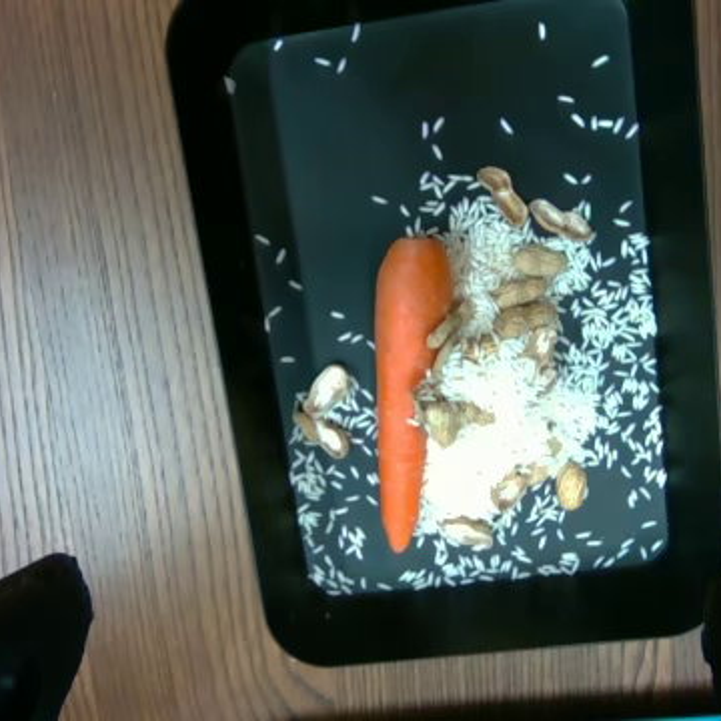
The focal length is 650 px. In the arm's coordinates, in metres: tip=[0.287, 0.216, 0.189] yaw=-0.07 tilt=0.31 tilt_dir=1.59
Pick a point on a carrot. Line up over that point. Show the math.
Carrot: pixel (417, 281)
Where the gripper would land: (408, 387)
Offset right in the picture: about 0.002 m
Offset up in the picture: about 0.042 m
Picture right, in the arm's axes = (cos(yaw), sin(yaw)) = (cos(-0.07), sin(-0.07)) = (0.998, -0.070)
Picture up, in the arm's axes = (-sin(yaw), cos(yaw)) = (0.070, 0.998)
Move = offset right * picture right + offset up * picture up = 0.002 * (0.998, -0.070) + 0.042 * (0.070, 0.998) = (0.005, 0.042) m
Goal = tip + move = (0.287, 0.216) + (0.005, 0.042) = (0.292, 0.258) m
Length of the move = sqrt(0.005^2 + 0.042^2) = 0.042 m
Lined up already (within 0.02 m)? 0.042 >= 0.02, so no
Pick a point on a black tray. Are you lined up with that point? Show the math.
Black tray: pixel (633, 601)
Where the gripper would land: (408, 387)
Offset right in the picture: about 0.103 m
Offset up in the picture: about -0.101 m
Picture right, in the arm's axes = (cos(yaw), sin(yaw)) = (cos(-0.07), sin(-0.07)) = (0.998, -0.070)
Picture up, in the arm's axes = (-sin(yaw), cos(yaw)) = (0.070, 0.998)
Move = offset right * picture right + offset up * picture up = 0.103 * (0.998, -0.070) + (-0.101) * (0.070, 0.998) = (0.096, -0.108) m
Goal = tip + move = (0.287, 0.216) + (0.096, -0.108) = (0.383, 0.108) m
Length of the move = sqrt(0.096^2 + (-0.108)^2) = 0.144 m
Lined up (within 0.02 m)? 0.144 >= 0.02, so no
